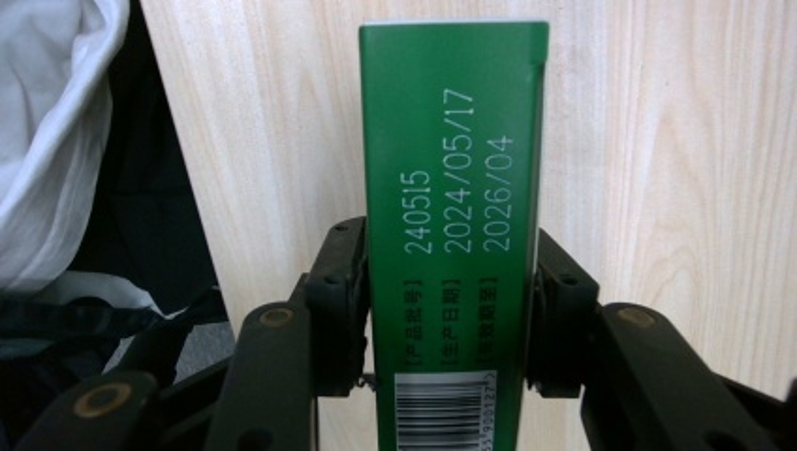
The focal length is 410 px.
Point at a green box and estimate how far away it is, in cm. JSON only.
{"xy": [452, 72], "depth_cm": 6.4}
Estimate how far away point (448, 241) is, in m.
0.072
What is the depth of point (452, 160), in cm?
6.8
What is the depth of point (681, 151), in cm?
21.1
